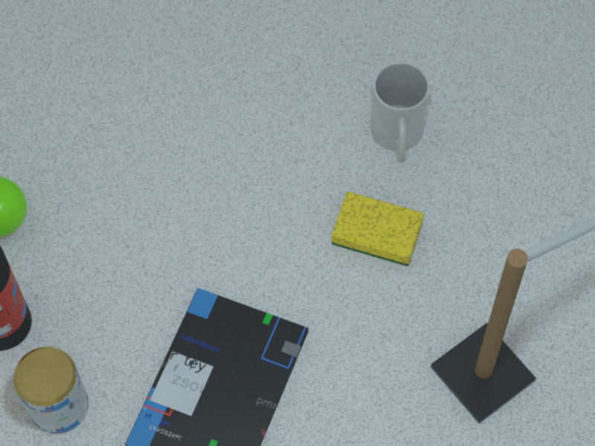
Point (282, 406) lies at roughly 1.79 metres from the camera.
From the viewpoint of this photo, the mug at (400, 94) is 1.95 metres away.
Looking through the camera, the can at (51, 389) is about 1.69 metres away.
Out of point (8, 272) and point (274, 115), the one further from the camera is point (274, 115).
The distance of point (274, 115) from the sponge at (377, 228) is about 0.23 metres.
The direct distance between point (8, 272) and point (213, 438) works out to 0.32 metres.
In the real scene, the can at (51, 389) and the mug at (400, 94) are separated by 0.62 metres, point to point.
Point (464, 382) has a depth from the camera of 1.79 metres.
